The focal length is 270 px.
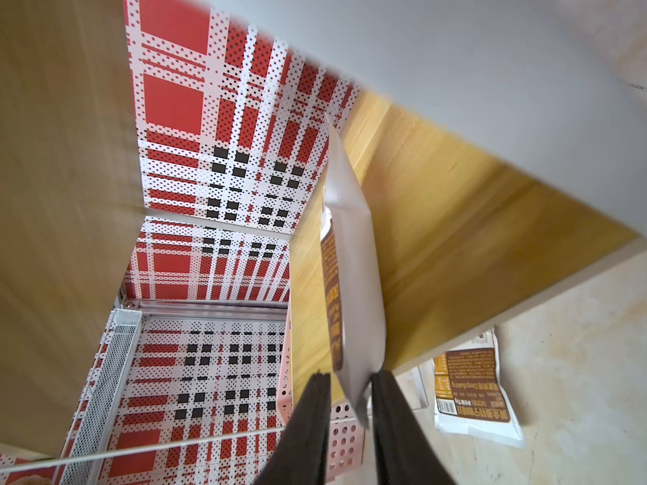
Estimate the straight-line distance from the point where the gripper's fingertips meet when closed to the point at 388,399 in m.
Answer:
0.022

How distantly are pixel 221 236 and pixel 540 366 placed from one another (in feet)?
1.949

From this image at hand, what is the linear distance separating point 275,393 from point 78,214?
70.3 cm

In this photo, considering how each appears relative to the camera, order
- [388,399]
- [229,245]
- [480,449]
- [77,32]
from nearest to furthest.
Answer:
[388,399]
[77,32]
[480,449]
[229,245]

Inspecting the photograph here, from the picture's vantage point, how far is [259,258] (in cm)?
71.1

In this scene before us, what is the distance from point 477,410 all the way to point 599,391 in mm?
93

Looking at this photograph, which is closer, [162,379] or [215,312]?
[162,379]

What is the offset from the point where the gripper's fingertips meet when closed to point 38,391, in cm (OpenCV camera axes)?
(-17.0, 2.9, 7.5)

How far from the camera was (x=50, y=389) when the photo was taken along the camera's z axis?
18.2 centimetres

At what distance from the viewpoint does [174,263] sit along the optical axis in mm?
668

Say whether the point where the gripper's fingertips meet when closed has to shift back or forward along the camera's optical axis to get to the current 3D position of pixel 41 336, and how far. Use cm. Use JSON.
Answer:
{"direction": "forward", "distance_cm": 6.9}

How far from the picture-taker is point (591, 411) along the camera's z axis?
0.178 meters

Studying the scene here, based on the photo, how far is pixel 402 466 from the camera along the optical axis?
0.187 ft

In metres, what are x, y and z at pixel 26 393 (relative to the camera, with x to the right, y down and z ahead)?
(-0.158, 0.076, 0.163)

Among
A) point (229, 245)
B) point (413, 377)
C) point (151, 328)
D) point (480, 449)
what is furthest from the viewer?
point (151, 328)

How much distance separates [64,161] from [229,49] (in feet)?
0.984

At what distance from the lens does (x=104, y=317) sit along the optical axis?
242 millimetres

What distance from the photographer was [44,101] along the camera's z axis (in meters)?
0.130

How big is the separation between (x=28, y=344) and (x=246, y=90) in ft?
1.211

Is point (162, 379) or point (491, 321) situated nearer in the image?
point (491, 321)

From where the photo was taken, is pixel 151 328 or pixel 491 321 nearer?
pixel 491 321

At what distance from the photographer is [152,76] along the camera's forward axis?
1.264 ft

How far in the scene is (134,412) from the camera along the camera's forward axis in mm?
633

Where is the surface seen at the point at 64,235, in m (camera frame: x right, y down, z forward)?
(-0.145, -0.004, 0.168)

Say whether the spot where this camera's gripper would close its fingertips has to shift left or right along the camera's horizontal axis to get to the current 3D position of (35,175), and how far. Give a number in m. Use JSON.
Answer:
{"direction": "left", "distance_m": 0.139}

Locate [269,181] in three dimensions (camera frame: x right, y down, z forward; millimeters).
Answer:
(-103, -112, 543)

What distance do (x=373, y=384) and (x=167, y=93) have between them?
0.463m
